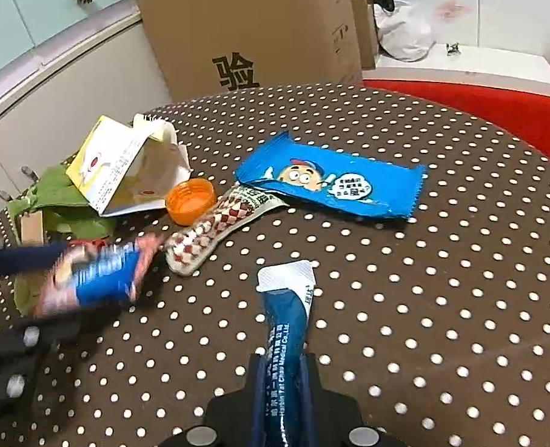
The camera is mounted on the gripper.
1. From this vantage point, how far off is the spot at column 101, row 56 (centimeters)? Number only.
75.5
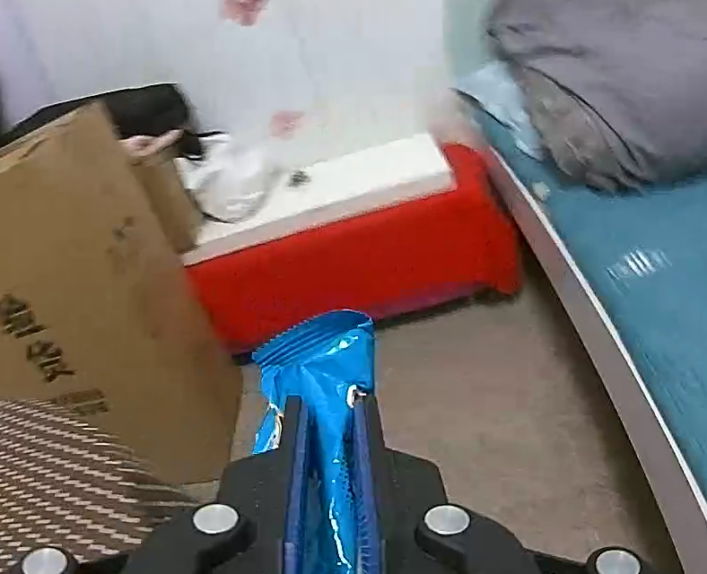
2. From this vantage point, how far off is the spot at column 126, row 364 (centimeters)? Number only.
103.7
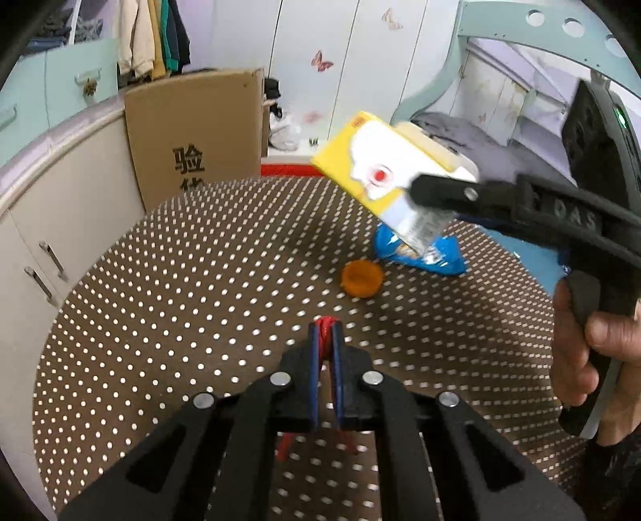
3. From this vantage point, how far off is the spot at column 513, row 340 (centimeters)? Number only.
17.6
